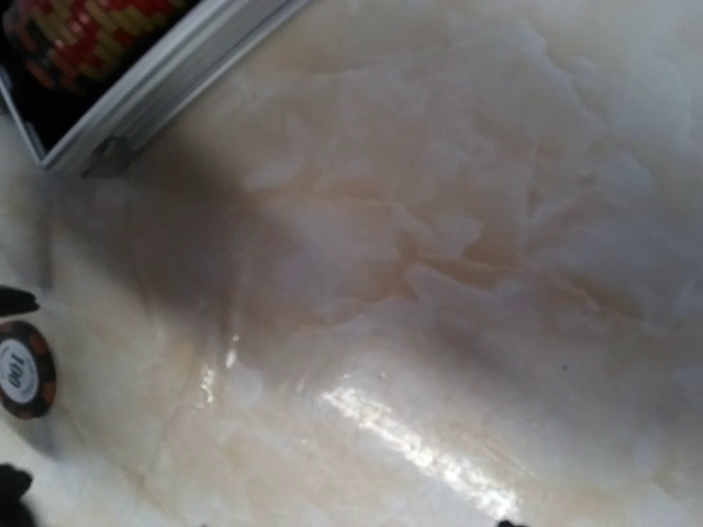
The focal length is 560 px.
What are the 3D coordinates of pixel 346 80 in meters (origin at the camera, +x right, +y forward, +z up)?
(0.000, 0.153, 0.051)

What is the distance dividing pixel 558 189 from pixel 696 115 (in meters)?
0.041

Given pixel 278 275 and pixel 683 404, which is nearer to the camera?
pixel 683 404

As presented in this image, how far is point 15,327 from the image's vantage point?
0.202m

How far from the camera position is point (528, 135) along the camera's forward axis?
0.139 metres

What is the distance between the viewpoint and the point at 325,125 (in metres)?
0.156

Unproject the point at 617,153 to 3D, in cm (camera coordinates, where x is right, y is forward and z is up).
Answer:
(6.9, 13.2, 2.8)

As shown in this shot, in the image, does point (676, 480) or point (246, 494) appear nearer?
point (676, 480)

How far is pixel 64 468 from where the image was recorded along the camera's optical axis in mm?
202

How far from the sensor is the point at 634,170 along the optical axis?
0.132 metres

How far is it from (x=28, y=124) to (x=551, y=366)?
16.3 centimetres

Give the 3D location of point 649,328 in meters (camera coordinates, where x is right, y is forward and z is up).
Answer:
(0.079, 0.134, -0.017)

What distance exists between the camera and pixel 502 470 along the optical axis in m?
0.149

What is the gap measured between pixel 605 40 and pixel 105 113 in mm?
133

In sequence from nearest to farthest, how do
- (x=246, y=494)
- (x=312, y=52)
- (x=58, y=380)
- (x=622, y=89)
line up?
(x=622, y=89) → (x=312, y=52) → (x=246, y=494) → (x=58, y=380)

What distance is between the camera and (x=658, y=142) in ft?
0.423

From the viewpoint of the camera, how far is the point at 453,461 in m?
0.153

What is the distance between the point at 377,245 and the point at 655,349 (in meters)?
0.080

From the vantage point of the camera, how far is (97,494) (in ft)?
0.650

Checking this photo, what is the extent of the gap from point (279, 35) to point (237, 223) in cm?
5.7

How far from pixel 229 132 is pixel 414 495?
0.400 ft

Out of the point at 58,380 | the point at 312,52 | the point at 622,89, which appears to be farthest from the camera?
the point at 58,380

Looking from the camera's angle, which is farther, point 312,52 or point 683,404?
point 312,52
